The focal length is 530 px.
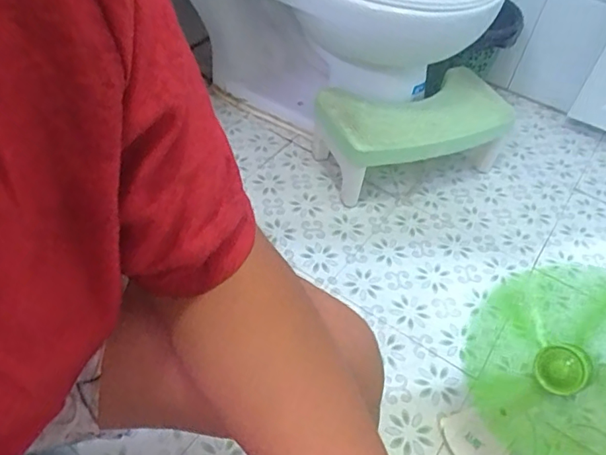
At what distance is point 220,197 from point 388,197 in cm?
93.0

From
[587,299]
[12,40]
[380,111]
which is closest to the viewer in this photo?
[12,40]

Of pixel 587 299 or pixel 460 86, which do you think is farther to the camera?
pixel 460 86

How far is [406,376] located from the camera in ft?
2.883

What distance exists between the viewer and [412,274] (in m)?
1.045

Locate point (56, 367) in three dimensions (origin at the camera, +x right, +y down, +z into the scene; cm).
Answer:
(-13.8, 7.8, 29.6)

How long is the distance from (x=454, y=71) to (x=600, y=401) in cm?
76.6

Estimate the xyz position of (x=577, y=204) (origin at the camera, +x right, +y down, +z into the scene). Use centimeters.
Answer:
(63.0, -5.4, 121.5)

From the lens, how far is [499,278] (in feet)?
3.415

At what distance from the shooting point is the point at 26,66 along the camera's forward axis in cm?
19.6

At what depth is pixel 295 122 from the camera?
1340mm

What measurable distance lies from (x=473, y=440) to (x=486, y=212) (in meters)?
0.554

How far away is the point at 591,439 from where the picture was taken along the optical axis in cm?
83.8

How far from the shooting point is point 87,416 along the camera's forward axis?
0.403m

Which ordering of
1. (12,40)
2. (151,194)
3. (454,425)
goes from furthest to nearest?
(454,425) > (151,194) > (12,40)

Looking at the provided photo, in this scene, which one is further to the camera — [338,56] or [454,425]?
[338,56]

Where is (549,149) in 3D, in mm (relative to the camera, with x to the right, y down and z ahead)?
(623, -198, 1335)

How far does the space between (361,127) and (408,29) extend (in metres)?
0.212

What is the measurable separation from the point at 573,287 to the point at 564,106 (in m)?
0.629

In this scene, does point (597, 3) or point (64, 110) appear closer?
point (64, 110)

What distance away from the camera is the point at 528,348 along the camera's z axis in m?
0.937

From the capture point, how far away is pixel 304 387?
291 mm

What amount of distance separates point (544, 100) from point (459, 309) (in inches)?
31.61
